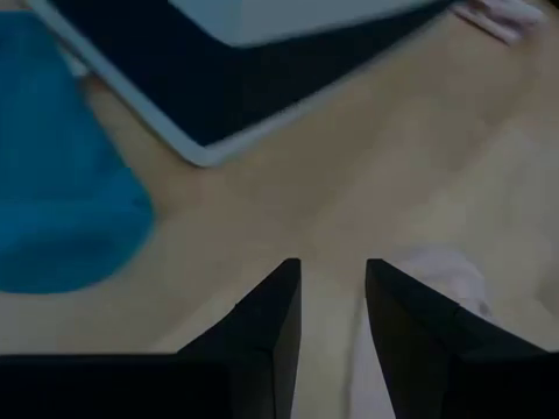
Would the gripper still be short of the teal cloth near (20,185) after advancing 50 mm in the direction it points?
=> Yes.
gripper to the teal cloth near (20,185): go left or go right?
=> Left.
